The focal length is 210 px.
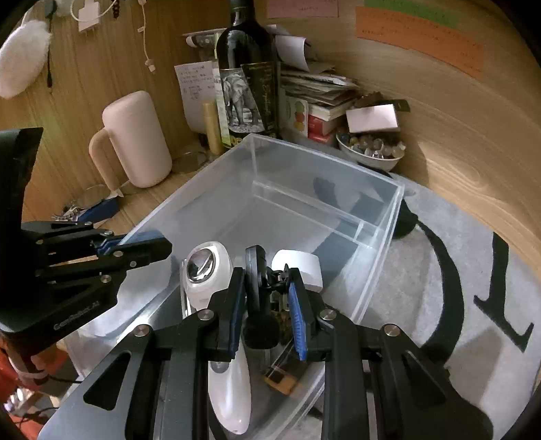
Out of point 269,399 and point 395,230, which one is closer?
point 269,399

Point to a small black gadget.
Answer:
(257, 287)

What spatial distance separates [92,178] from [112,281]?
0.299 metres

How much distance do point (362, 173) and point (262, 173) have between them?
0.382ft

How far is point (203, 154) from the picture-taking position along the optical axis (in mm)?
364

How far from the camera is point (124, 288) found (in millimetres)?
177

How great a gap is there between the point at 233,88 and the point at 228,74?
0.018 metres

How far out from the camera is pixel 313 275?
0.152m

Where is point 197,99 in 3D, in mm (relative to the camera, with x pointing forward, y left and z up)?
(318, 128, 217)

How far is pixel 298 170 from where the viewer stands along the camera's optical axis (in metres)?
0.209

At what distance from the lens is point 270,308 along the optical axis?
110mm

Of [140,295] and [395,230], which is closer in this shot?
[140,295]

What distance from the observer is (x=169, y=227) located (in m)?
0.166

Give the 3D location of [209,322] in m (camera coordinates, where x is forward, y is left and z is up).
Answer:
(0.071, 0.023, -0.039)

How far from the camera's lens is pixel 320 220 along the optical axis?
227 millimetres

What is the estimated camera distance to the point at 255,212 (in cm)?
24.1

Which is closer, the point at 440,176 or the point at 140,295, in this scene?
the point at 140,295

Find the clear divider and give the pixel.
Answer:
[314, 208]

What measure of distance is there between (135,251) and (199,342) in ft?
0.321
